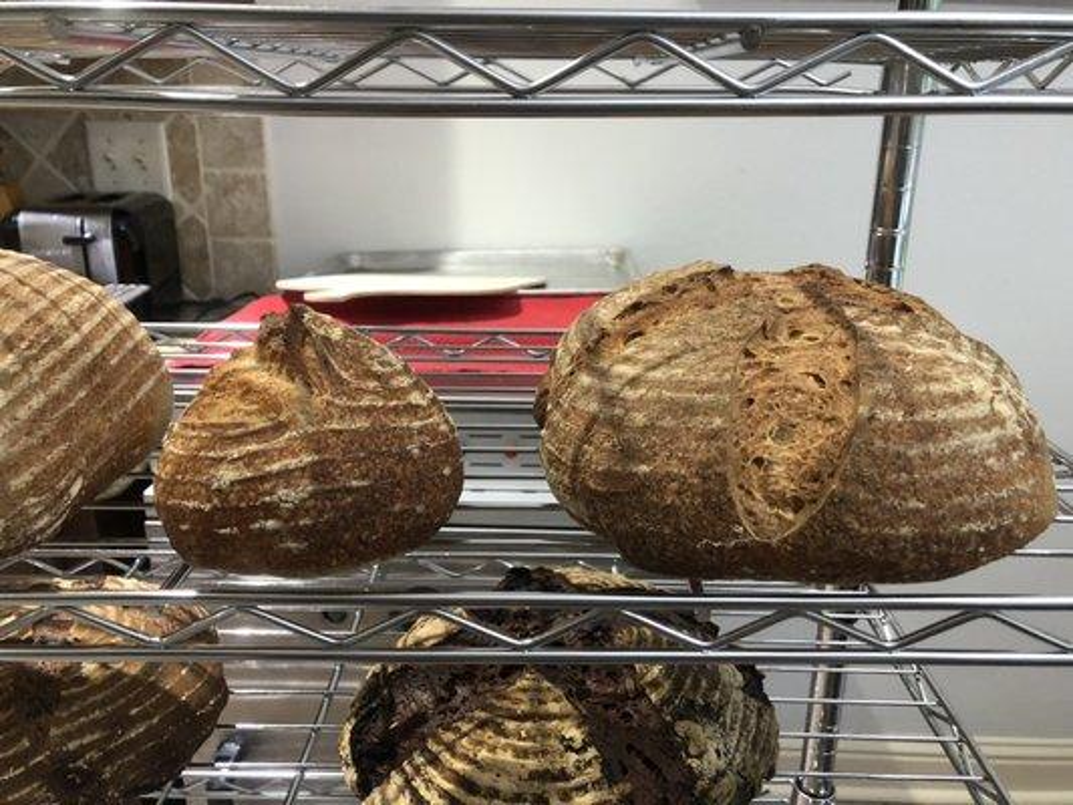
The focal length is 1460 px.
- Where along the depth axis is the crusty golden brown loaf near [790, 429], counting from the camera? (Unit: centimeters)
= 73.9
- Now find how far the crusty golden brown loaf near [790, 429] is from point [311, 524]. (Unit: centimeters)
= 24.7
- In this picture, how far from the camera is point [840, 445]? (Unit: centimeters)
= 72.4
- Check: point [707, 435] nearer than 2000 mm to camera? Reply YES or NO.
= YES.
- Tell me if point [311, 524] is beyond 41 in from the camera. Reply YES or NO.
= NO.
